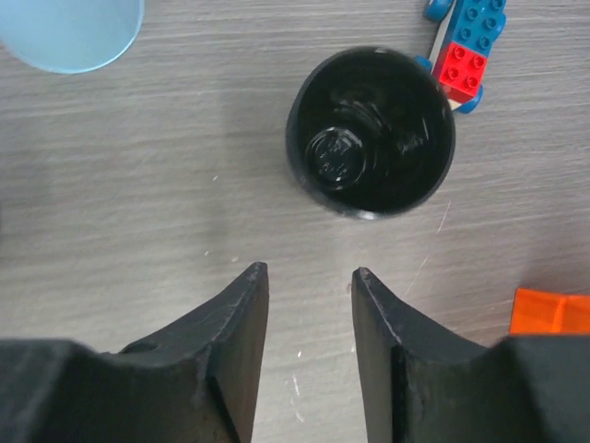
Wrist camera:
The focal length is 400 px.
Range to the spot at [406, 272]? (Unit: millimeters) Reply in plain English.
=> The z-distance from the camera to the spot at [406, 272] is 328 mm.
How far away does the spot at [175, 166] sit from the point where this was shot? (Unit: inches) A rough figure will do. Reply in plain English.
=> The spot at [175, 166] appears at a camera distance of 12 in.
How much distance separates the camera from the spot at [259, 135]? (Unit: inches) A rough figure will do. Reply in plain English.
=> Measured from the camera, the spot at [259, 135] is 12 in away.
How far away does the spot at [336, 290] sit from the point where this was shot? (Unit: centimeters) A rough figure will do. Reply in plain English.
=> Measured from the camera, the spot at [336, 290] is 32 cm away.
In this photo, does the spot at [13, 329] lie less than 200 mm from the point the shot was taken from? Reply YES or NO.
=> NO
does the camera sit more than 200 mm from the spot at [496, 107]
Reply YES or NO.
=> YES
